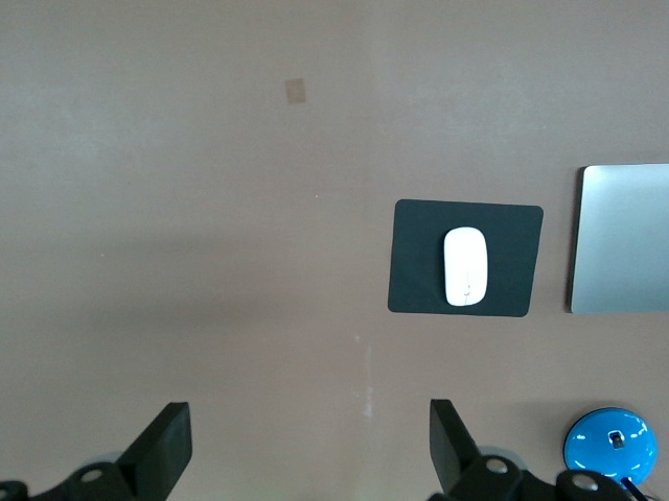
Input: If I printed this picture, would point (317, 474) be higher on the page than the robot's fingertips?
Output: Nope
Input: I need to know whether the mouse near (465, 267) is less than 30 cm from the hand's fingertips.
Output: Nope
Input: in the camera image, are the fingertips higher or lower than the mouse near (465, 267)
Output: Lower
